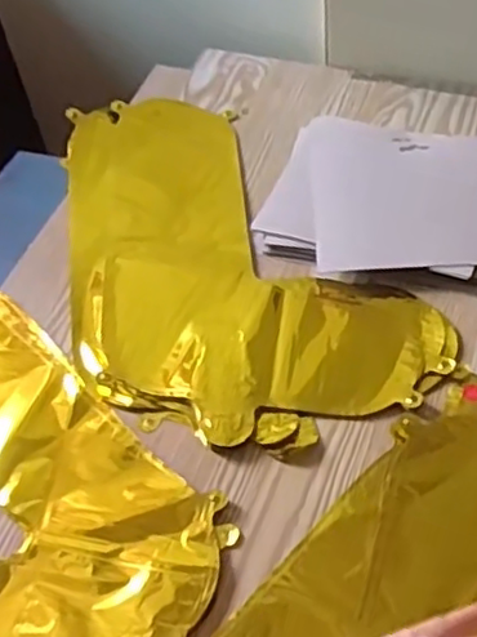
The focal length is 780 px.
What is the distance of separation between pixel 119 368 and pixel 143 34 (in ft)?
2.593

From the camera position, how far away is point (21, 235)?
83.2 cm

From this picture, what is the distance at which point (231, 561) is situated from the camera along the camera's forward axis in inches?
19.75

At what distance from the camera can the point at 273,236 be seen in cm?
70.4

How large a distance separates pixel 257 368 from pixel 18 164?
401 millimetres

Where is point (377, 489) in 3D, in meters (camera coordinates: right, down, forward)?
(0.095, 0.117, 0.524)

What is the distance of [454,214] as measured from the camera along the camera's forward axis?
2.241ft

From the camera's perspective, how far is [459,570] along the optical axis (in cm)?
48.0

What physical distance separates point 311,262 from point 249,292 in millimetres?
63

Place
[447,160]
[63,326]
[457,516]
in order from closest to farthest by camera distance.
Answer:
[457,516] → [63,326] → [447,160]

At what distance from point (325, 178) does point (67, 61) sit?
0.640 meters

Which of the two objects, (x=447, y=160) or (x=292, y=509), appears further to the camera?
(x=447, y=160)

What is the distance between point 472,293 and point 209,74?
41.6 cm

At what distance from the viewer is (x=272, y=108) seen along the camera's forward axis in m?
0.834

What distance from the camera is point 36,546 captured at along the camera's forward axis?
51.7 centimetres

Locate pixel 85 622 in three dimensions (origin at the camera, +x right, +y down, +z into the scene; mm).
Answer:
(-97, 193, 486)

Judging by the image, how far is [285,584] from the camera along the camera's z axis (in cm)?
48.8

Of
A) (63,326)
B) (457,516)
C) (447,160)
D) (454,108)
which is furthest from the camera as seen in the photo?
(454,108)

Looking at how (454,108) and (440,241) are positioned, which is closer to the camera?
(440,241)

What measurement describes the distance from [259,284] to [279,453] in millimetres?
169

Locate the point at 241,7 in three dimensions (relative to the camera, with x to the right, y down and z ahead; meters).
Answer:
(0.007, -0.488, 1.277)

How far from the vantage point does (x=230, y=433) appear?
56.2cm

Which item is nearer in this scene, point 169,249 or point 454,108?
point 169,249
